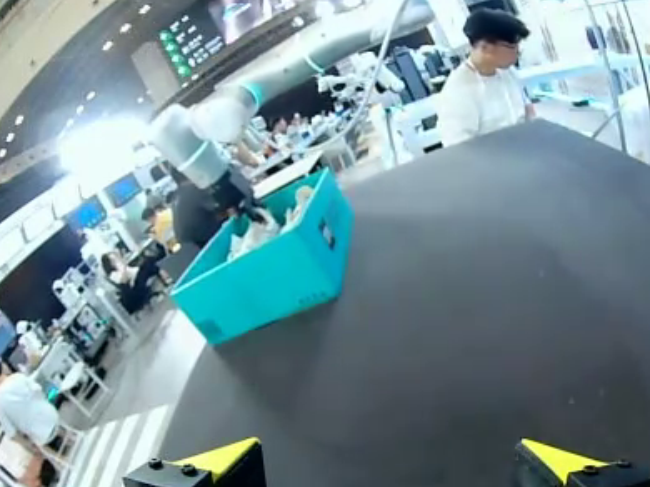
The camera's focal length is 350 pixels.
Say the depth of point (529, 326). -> 0.325 metres
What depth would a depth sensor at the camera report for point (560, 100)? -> 3.756 metres
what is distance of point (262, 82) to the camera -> 0.646 metres
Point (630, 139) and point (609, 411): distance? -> 2.088 metres
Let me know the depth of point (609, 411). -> 0.195 metres
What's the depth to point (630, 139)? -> 1.418 metres
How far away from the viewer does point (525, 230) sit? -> 0.474 metres
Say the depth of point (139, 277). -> 4.759 metres
